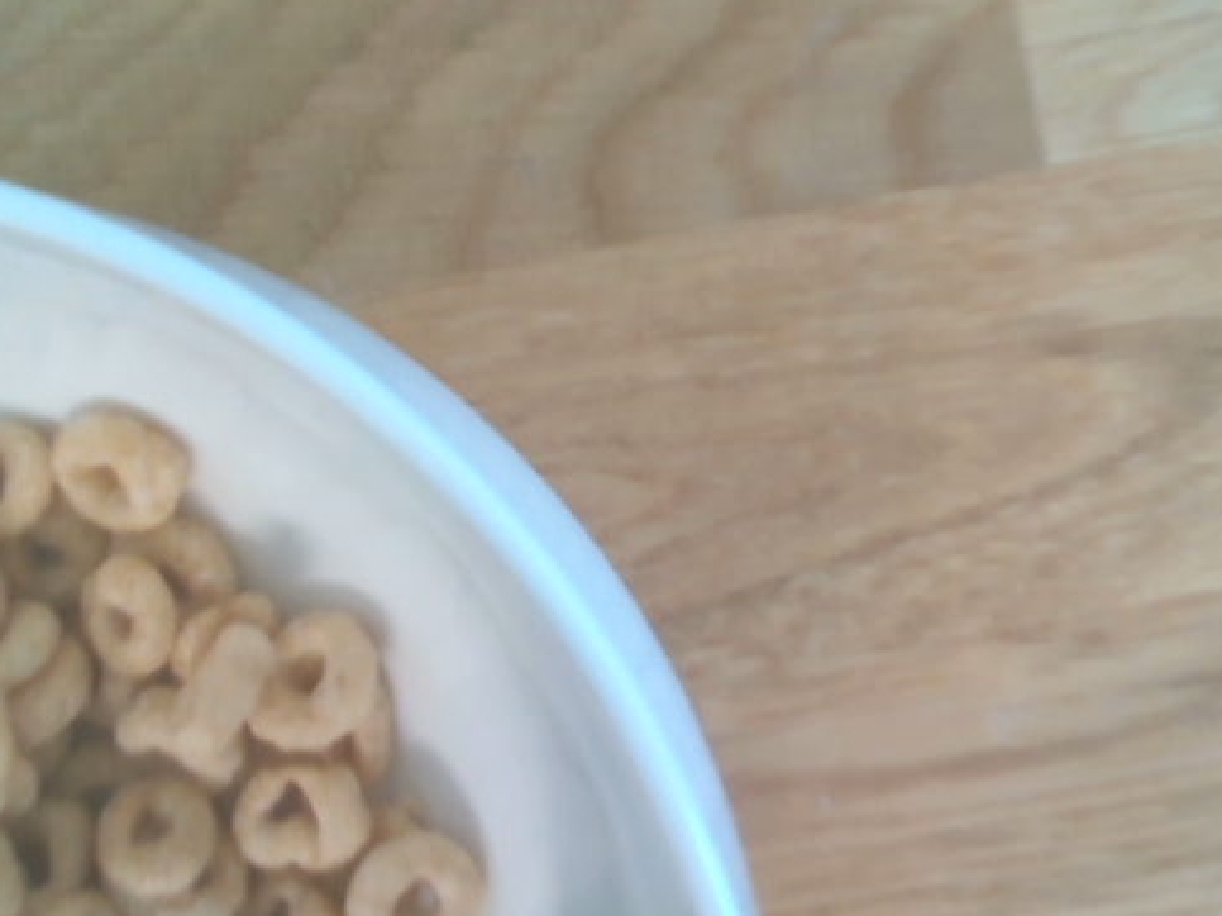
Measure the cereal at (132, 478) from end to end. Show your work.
Physical size ~ 1.3 cm
Opposite edges: (54, 439), (176, 500)
Size in pixels = sqrt((176 - 54)**2 + (500 - 439)**2) = 136 px
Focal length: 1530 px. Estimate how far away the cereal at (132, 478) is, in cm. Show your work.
Distance from the camera = focal length * physical size / size in pixels = 1530 * 1.3 / 136 = 14.6 cm
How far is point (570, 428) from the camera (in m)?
0.17
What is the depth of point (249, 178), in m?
0.17
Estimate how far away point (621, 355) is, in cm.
17.1
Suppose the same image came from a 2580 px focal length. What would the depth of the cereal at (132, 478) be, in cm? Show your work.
Distance from the camera = focal length * physical size / size in pixels = 2580 * 1.3 / 136 = 24.7 cm
